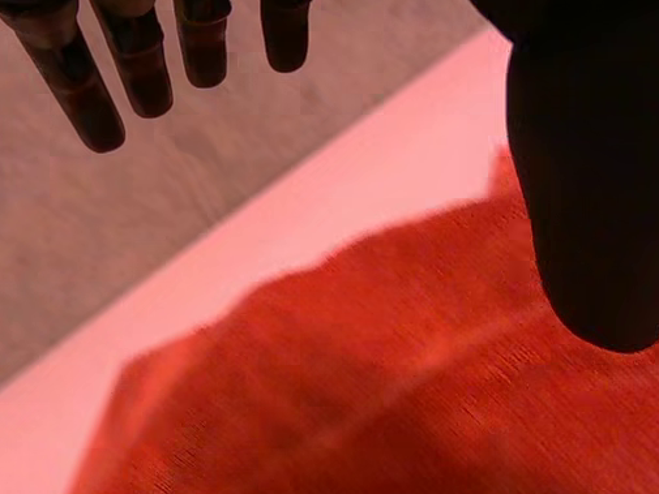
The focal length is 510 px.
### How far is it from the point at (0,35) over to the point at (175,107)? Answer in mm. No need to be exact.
192mm

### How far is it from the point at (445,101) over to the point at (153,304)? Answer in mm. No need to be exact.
411mm

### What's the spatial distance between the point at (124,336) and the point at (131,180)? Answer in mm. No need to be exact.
207mm

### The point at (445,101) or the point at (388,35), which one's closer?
the point at (445,101)

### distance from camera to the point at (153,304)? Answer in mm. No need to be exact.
526mm

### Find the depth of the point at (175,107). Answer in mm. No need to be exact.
622mm

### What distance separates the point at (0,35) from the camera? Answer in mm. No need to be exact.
517mm

